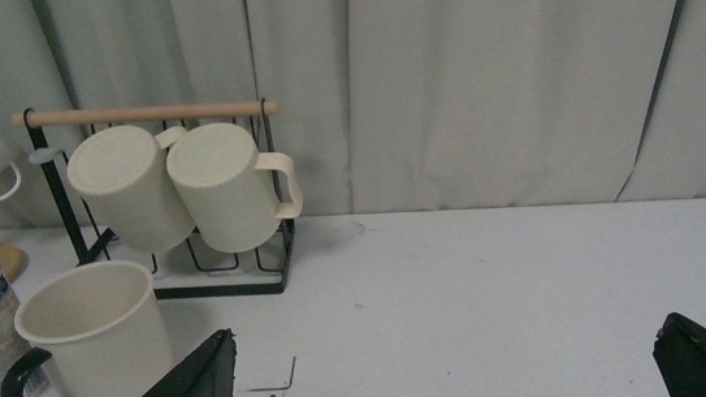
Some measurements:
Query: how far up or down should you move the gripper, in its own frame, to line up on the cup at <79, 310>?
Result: Move 20.3 cm down.
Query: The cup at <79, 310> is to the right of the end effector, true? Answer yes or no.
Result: no
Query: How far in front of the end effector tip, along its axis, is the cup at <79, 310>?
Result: That'd be 24.3 cm.
